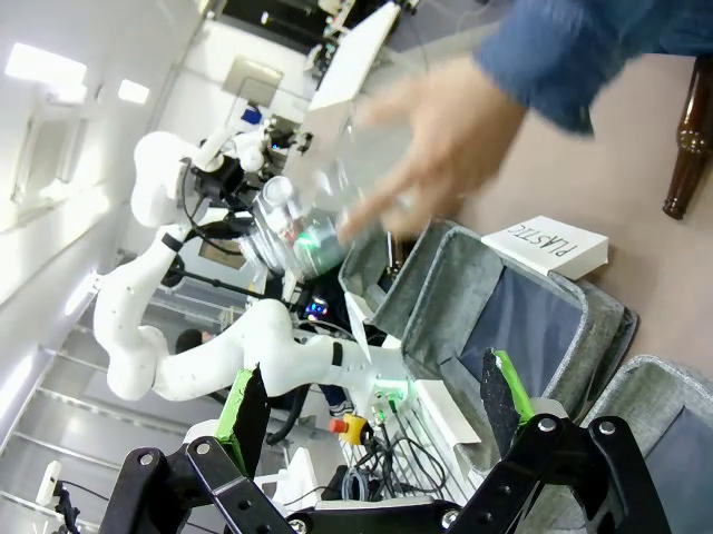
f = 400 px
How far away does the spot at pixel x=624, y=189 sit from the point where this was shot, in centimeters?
Roughly 41.3 centimeters.
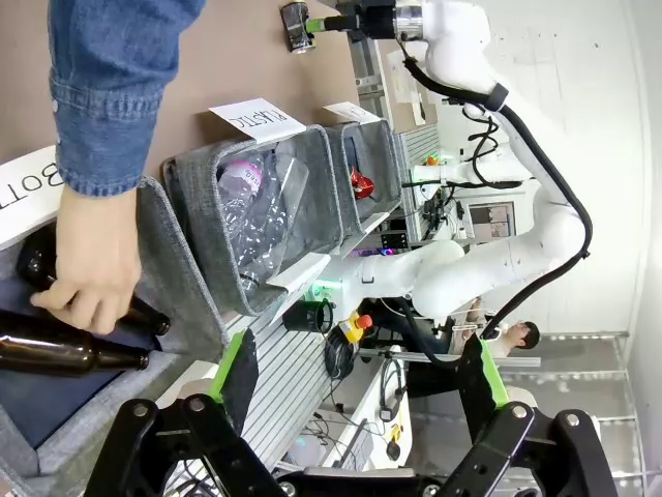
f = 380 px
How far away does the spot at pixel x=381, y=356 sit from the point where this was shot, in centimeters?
Roughly 127.1 centimeters.
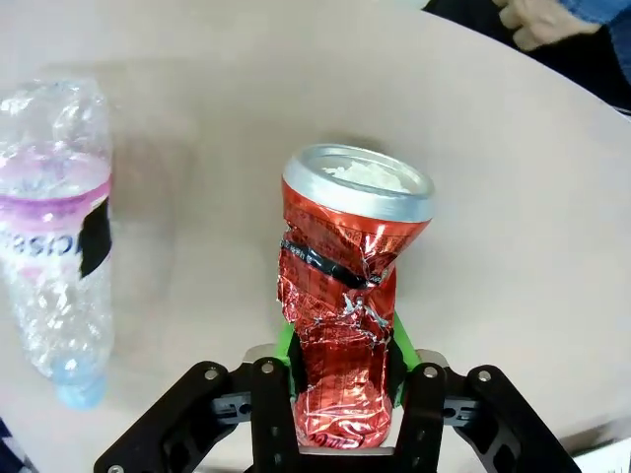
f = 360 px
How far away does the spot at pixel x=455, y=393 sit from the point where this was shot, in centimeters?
Roughly 9.8 centimeters.
